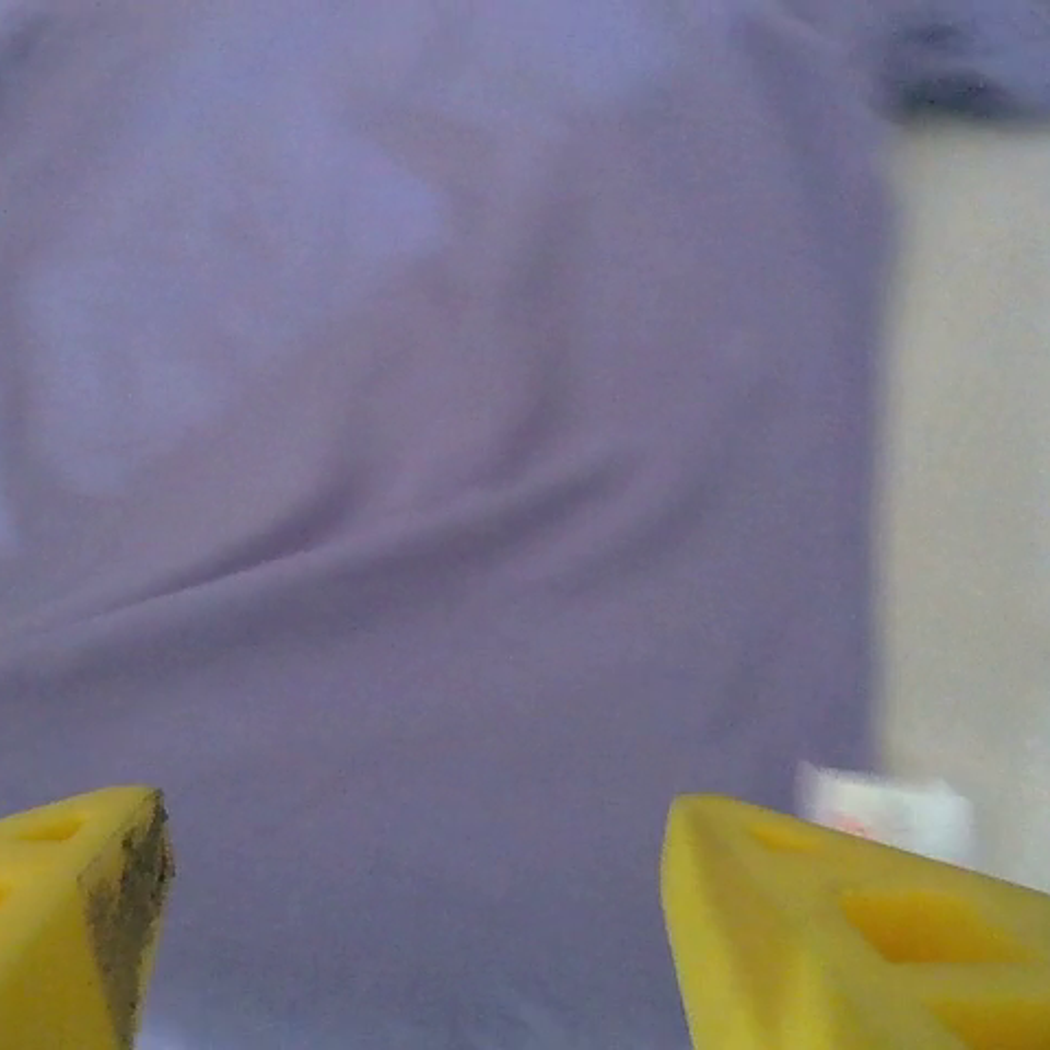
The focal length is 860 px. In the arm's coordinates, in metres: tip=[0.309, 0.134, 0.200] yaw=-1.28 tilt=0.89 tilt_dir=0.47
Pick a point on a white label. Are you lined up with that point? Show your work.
White label: pixel (889, 812)
Going straight down, the gripper lands at: (549, 871)
Offset right in the picture ≈ 0.100 m
Offset up in the picture ≈ 0.015 m
Picture right, in the arm's axes = (cos(yaw), sin(yaw)) = (cos(-1.28), sin(-1.28)) = (0.287, -0.958)
Picture up, in the arm's axes = (-sin(yaw), cos(yaw)) = (0.958, 0.287)
Move = offset right · picture right + offset up · picture up = 0.100 · (0.287, -0.958) + 0.015 · (0.958, 0.287) = (0.043, -0.091) m
New position = tip + move = (0.309, 0.134) + (0.043, -0.091) = (0.352, 0.043) m
Length of the move = √(0.043² + (-0.091)²) = 0.101 m
Lined up (within 0.02 m)? 0.101 ≥ 0.02, so no
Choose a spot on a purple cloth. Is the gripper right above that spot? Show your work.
Purple cloth: pixel (368, 438)
Going straight down, the gripper lands at: (549, 871)
Offset right in the picture ≈ -0.063 m
Offset up in the picture ≈ 0.161 m
Picture right, in the arm's axes = (cos(yaw), sin(yaw)) = (cos(-1.28), sin(-1.28)) = (0.287, -0.958)
Picture up, in the arm's axes = (-sin(yaw), cos(yaw)) = (0.958, 0.287)
Move = offset right · picture right + offset up · picture up = -0.063 · (0.287, -0.958) + 0.161 · (0.958, 0.287) = (0.136, 0.107) m
New position = tip + move = (0.309, 0.134) + (0.136, 0.107) = (0.445, 0.241) m
Length of the move = √(0.136² + 0.107²) = 0.173 m
Lined up (within 0.02 m)? 0.173 ≥ 0.02, so no
